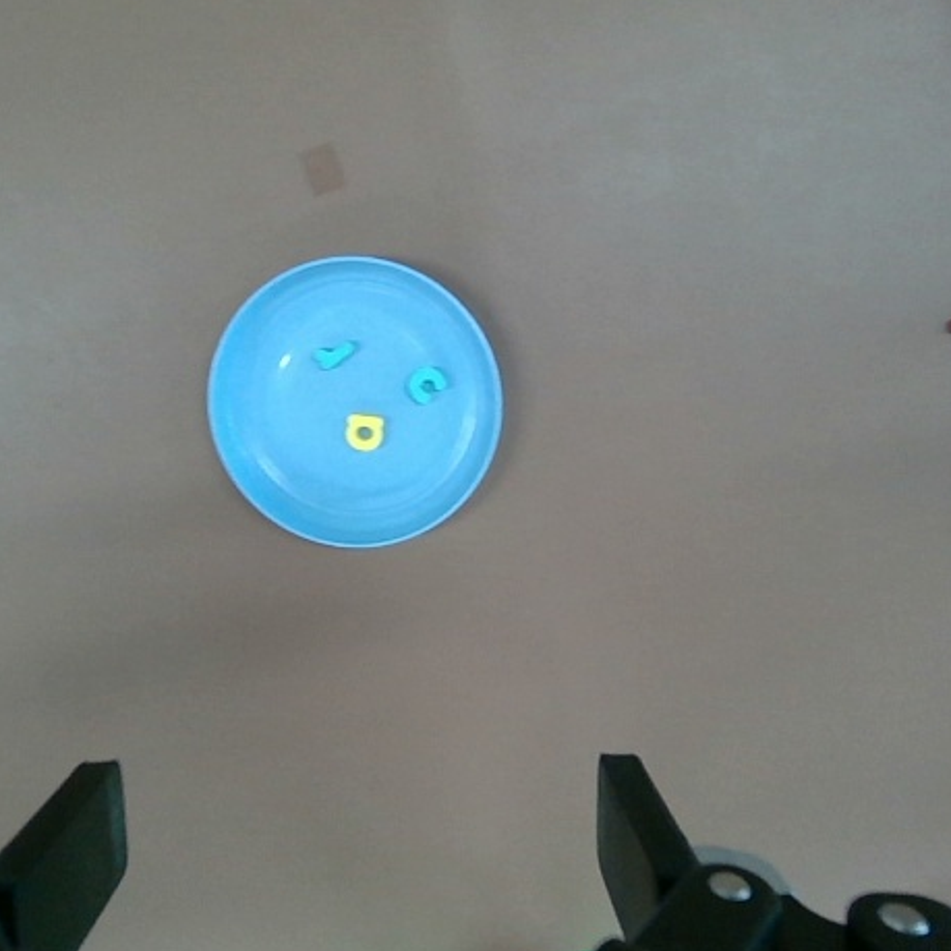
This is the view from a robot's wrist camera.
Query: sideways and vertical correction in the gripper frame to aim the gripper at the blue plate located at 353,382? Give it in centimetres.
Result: left 3.4; up 9.0
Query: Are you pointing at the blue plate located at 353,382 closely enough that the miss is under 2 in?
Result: No
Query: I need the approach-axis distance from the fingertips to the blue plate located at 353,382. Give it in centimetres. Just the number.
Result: 40.2
